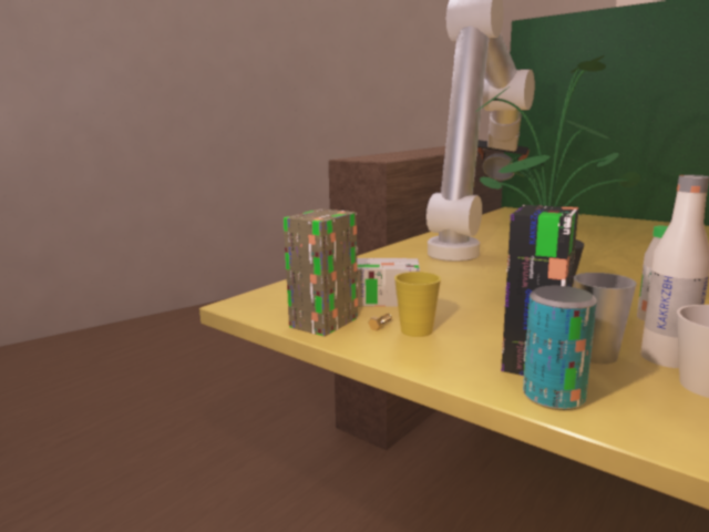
Could you check which is nearer to the camera, the bowl at pixel (495, 165) or the spot at (464, 285)?
[A] the bowl at pixel (495, 165)
[B] the spot at (464, 285)
B
What's the distance from my viewpoint to the bottle at pixel (677, 272)?
[A] 113cm
[B] 66cm
B
Which sits further from the lens, the spot at (547, 474) or the spot at (666, 246)?
[A] the spot at (666, 246)
[B] the spot at (547, 474)
B
How far is the cup at pixel (607, 311) from where the picture was taken?
[A] 112cm
[B] 68cm
B
Work out how far the spot at (594, 262) is from the camera's viewpoint.
[A] 81cm
[B] 117cm
B
